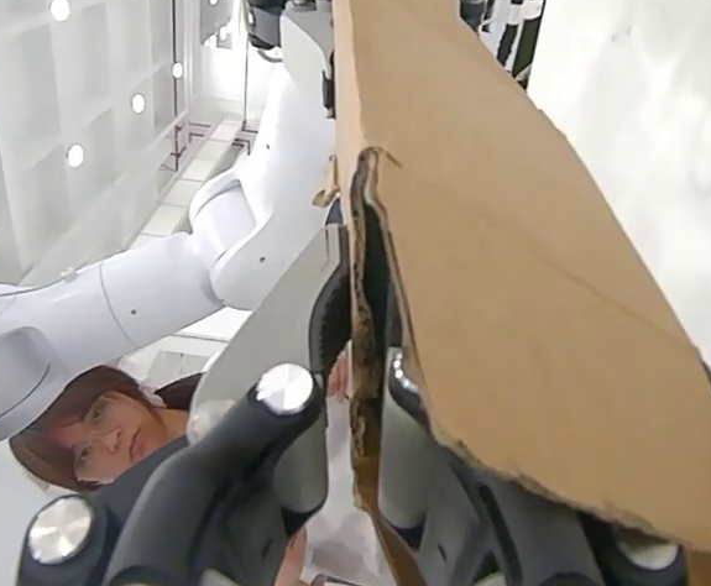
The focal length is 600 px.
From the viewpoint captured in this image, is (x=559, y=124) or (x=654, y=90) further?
(x=559, y=124)

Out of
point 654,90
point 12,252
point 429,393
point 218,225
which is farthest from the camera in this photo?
point 12,252

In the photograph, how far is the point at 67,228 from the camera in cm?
514.7

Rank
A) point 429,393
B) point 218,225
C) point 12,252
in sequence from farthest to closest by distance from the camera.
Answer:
point 12,252 > point 218,225 > point 429,393

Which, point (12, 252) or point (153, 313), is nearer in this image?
point (153, 313)

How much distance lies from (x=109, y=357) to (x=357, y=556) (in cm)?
47.1

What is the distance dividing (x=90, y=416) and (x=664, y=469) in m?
0.890

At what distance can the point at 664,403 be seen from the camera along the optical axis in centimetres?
9.2

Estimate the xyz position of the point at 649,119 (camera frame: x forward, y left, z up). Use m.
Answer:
(0.357, -0.189, 0.112)

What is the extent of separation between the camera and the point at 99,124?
207.71 inches

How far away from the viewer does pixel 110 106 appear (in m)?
5.376

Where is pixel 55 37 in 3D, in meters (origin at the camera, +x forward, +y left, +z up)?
(4.562, 2.408, 2.035)

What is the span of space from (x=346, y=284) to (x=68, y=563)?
0.061 metres

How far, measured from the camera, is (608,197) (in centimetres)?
41.7

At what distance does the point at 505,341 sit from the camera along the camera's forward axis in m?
0.086

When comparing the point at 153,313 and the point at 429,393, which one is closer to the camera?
the point at 429,393

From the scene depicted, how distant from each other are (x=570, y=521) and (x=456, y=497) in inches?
0.67

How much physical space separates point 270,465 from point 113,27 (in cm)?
603.0

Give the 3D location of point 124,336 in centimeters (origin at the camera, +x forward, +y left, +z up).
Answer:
(54.0, 20.4, -3.7)

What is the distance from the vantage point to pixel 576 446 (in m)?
0.079

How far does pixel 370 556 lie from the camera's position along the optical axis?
0.840m

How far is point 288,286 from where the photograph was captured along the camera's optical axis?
111mm

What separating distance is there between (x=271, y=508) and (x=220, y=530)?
0.012 m
